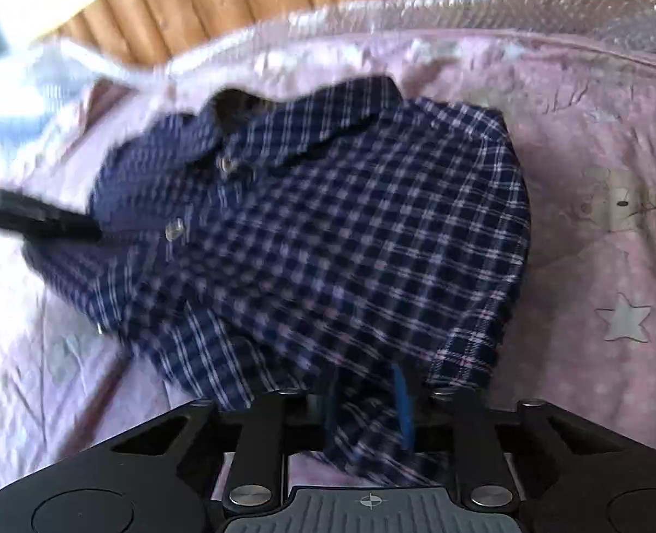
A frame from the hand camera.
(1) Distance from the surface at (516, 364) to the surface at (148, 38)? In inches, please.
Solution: Approximately 26.0 in.
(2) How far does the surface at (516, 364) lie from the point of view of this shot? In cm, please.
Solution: Approximately 14.3 cm.
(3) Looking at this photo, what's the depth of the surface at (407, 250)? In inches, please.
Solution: Approximately 6.8 in.
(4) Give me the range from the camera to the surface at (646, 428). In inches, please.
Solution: Approximately 4.3 in.
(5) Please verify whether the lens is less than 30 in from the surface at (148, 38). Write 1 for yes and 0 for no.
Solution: 1
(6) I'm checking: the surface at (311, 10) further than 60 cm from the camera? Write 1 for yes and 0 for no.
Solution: 0
